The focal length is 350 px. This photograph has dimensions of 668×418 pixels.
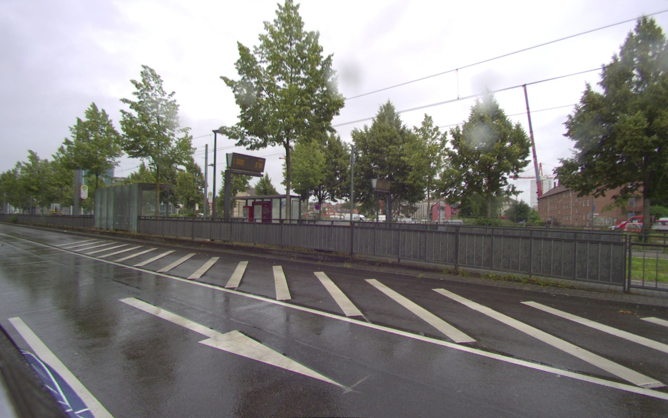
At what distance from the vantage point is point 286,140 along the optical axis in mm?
11535

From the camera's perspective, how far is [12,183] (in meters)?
43.1

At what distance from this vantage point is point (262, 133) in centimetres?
1261

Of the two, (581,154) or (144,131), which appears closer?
(144,131)

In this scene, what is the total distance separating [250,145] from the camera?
12.8m

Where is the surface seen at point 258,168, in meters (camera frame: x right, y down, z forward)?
(-2.96, -1.61, 14.61)

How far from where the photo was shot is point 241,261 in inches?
440

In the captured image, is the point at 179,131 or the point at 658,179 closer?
the point at 179,131

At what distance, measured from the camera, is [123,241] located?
18010 mm

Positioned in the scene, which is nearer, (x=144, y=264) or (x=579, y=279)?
(x=579, y=279)

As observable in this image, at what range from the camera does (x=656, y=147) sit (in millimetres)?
21608

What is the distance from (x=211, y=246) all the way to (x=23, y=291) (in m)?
6.88

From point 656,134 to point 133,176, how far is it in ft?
261

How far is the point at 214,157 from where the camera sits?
1416 cm

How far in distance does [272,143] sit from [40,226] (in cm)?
3433

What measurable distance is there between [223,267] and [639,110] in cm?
2663

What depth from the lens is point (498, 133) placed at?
90.0 ft

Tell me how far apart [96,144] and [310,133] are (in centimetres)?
1885

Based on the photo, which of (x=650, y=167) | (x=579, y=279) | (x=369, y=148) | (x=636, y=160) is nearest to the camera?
(x=579, y=279)

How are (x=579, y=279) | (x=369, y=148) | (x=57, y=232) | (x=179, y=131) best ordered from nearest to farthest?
(x=579, y=279) < (x=179, y=131) < (x=57, y=232) < (x=369, y=148)

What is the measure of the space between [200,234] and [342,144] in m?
29.9

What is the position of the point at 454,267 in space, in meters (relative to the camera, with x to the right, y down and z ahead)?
(2.81, 1.30, 7.75)

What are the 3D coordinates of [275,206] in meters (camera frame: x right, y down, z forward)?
(-4.76, -0.12, 30.68)
